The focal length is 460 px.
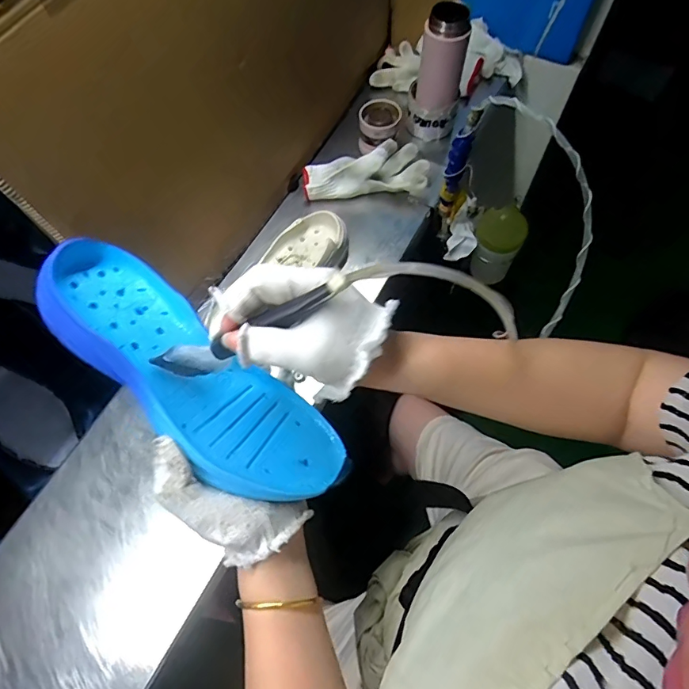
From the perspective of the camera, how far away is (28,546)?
51.6 centimetres

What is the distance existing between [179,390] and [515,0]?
0.86 metres

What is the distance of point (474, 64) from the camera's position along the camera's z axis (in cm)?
79.7

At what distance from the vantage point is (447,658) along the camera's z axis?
227 mm

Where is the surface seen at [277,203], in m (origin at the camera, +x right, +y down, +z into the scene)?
(-0.103, -0.218, 0.702)

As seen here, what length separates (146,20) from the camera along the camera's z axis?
444 mm

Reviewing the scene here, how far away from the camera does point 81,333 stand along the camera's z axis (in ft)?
1.05

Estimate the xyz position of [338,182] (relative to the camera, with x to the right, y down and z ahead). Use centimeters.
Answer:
(-0.9, -24.7, 69.4)

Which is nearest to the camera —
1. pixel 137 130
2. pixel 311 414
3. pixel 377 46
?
pixel 311 414

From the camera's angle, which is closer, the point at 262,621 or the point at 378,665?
the point at 262,621

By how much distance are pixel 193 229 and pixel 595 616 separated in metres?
0.57

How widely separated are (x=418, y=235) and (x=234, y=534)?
1.795 ft

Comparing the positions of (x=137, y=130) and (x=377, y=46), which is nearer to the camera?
(x=137, y=130)

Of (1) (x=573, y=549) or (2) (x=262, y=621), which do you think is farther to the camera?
(2) (x=262, y=621)

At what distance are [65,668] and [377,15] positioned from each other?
1006 mm

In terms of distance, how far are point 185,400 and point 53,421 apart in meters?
0.38

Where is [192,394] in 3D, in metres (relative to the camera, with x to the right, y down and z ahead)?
(-0.117, 0.039, 0.351)

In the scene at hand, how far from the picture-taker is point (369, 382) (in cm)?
31.5

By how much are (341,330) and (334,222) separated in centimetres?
39.0

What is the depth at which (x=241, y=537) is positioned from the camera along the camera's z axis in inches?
12.33

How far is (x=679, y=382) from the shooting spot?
292mm

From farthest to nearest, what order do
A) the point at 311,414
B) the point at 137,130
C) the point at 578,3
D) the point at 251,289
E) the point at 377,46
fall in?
the point at 377,46
the point at 578,3
the point at 137,130
the point at 311,414
the point at 251,289

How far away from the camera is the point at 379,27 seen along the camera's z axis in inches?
31.52
